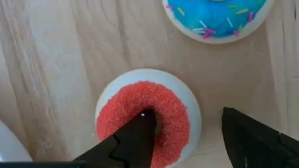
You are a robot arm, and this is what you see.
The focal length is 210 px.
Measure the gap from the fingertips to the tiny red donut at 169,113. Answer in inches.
0.5 inches
